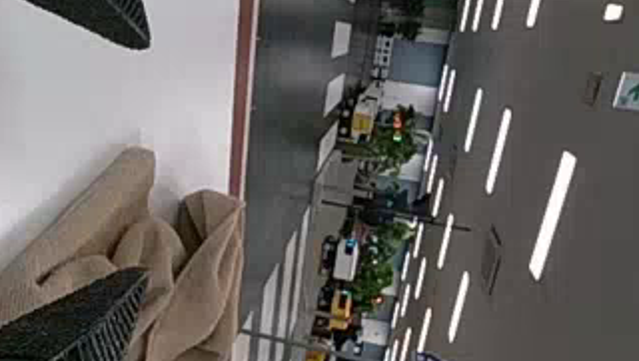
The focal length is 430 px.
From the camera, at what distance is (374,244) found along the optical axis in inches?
470.27

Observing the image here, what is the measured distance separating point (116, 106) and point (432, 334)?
934.5 cm

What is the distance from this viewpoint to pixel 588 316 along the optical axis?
3.296 meters

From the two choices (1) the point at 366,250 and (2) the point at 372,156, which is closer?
(2) the point at 372,156

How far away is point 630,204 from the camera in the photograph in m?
2.933

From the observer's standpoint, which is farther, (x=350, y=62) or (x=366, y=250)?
(x=366, y=250)

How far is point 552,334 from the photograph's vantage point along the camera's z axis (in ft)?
12.610

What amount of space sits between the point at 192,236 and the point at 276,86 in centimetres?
349.2

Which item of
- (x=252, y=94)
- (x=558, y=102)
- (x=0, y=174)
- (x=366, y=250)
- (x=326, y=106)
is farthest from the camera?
(x=366, y=250)

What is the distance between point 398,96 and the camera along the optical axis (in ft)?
39.882

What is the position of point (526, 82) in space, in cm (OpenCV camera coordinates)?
(275.2, -130.5, 565.8)

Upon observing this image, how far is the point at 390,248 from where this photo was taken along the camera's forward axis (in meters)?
12.259

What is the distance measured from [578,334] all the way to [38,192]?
13.165ft

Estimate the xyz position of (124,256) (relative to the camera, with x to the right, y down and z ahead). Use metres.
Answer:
(-0.161, 0.063, 0.361)

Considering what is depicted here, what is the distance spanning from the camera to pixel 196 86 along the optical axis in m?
0.488

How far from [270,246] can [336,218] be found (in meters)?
5.163

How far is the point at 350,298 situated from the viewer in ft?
31.681

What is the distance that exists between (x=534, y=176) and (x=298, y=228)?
3.081 meters

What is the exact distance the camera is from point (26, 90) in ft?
0.870

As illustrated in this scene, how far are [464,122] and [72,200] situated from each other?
32.152ft

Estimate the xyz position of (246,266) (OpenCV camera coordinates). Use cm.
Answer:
(-64.4, 75.7, 387.9)

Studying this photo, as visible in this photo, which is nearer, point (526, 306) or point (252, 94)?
point (252, 94)

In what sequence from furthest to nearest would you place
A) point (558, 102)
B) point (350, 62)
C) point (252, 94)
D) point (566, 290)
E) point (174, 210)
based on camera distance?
point (350, 62), point (558, 102), point (566, 290), point (252, 94), point (174, 210)
